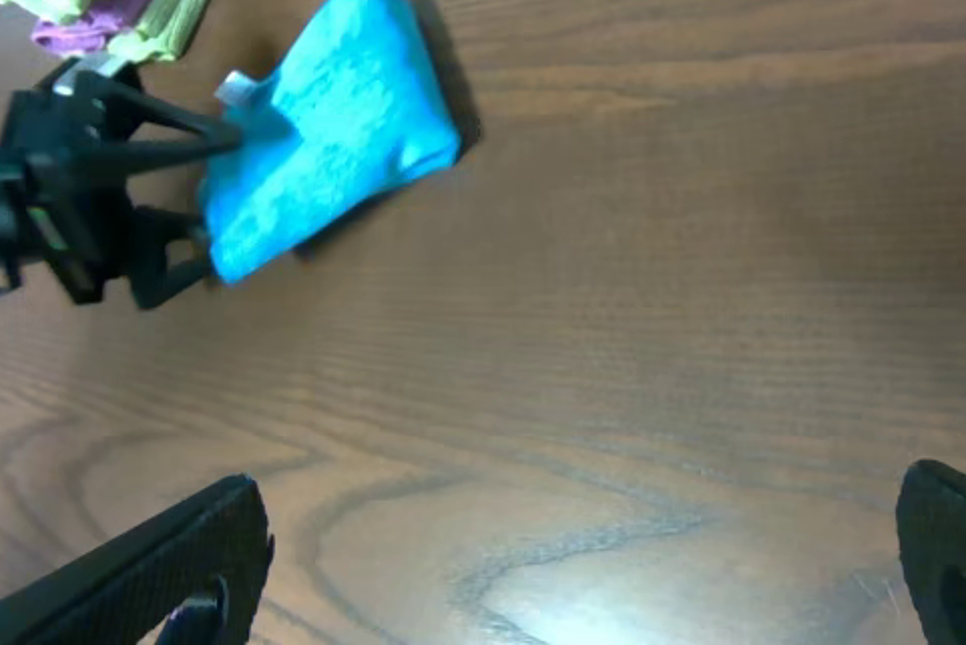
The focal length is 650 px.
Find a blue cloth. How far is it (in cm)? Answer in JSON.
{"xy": [342, 119], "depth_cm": 34.7}
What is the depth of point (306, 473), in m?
0.330
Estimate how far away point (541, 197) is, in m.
0.321
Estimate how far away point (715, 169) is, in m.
0.285
